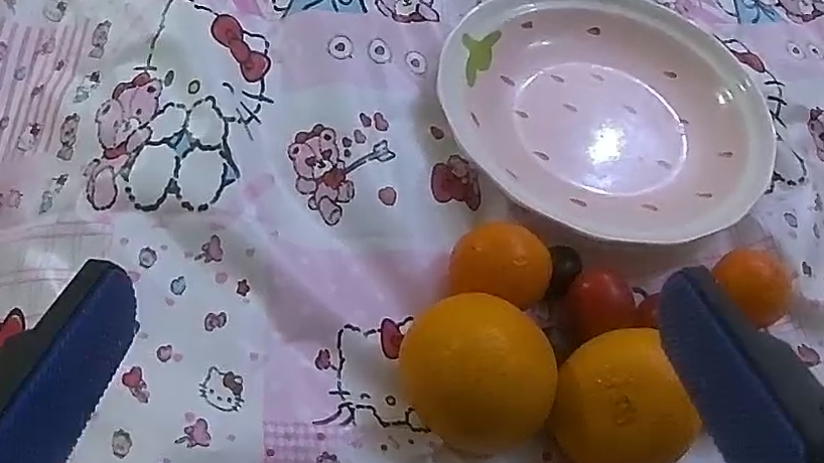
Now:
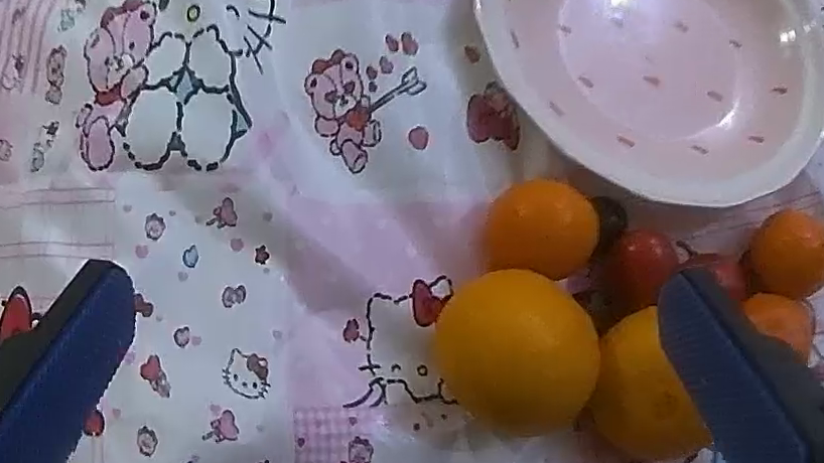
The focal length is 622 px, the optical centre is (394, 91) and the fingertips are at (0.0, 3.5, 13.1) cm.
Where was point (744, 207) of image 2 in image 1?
[695, 250]
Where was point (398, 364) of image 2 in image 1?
[367, 393]
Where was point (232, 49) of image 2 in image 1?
[226, 115]
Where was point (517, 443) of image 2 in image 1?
out of view
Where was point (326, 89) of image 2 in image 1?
[307, 155]
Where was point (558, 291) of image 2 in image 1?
[518, 313]
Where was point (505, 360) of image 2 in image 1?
[468, 367]
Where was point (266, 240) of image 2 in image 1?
[248, 274]
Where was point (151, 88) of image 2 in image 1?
[154, 144]
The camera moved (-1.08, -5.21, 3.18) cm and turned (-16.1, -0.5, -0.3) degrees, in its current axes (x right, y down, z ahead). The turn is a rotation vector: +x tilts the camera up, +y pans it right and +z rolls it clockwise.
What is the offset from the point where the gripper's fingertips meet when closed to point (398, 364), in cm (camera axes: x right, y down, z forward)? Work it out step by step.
Match in image 1: (367, 393)
Lens distortion: large, but it mostly cancels out here
Corrected for the turn = (367, 393) rotated by (16.1, 0.5, 0.3) degrees = (374, 198)
Parallax in y = 198 - 364 = -166 px
Pixels from centre = 198 - 91 = 107 px
Depth = (focal length * move down - pixels from centre * move ahead) / parallax = (622 * (-5.21) - 107 * 3.18) / (-166) = (-3240.62 - 340.26) / (-166) = -3580.88 / (-166) = 21.6 cm
Right of the camera ~ 0.1 cm
Down from the camera ~ 10.2 cm
From the fingertips = (right, down, depth) - fingertips = (0.1, 10.2, 21.6) - (0.0, 3.5, 13.1) = (0.1, 6.7, 8.5) cm
Between the fingers? no
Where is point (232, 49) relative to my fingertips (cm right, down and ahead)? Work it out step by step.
Match in image 1: (226, 115)
Lens distortion: small
Corrected for the turn = (226, 115) rotated by (16.1, 0.5, 0.3) degrees = (227, -64)
Parallax in y = -64 - 49 = -113 px
Pixels from centre = -64 - 91 = -155 px
Depth = (focal length * move down - pixels from centre * move ahead) / parallax = (622 * (-5.21) - (-155) * 3.18) / (-113) = (-3240.62 - (-492.9)) / (-113) = -2747.72 / (-113) = 24.3 cm
Right of the camera ~ -6.5 cm
Down from the camera ~ -1.7 cm
From the fingertips = (right, down, depth) - fingertips = (-6.5, -1.7, 24.3) - (0.0, 3.5, 13.1) = (-6.5, -5.2, 11.2) cm
Between the fingers? no
